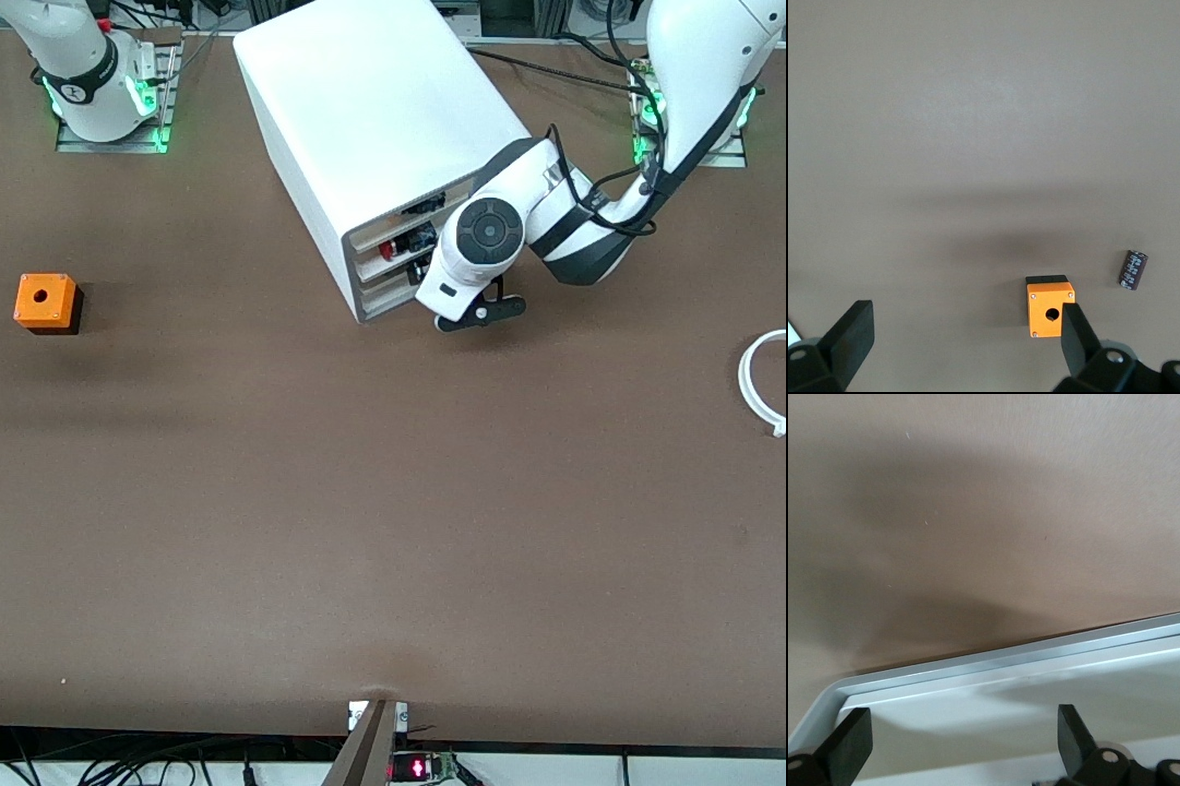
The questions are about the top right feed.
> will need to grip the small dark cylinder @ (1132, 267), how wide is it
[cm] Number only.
3.4
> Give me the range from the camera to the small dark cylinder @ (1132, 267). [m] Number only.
0.539
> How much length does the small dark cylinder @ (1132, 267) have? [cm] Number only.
6.7
